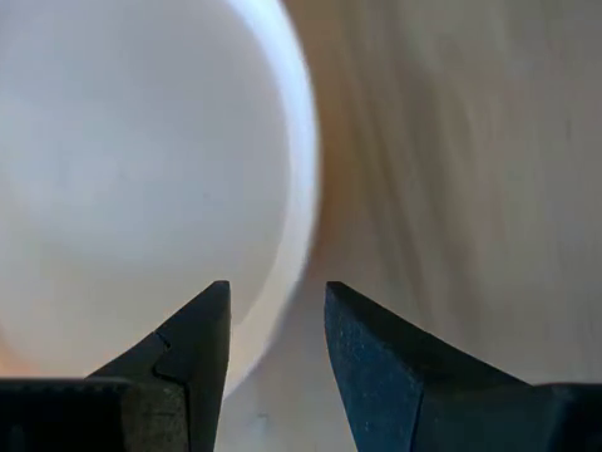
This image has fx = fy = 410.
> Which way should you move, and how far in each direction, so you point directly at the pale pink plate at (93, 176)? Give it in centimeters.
left by 6.8 and up by 2.2
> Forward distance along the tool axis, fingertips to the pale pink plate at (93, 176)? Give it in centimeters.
5.4
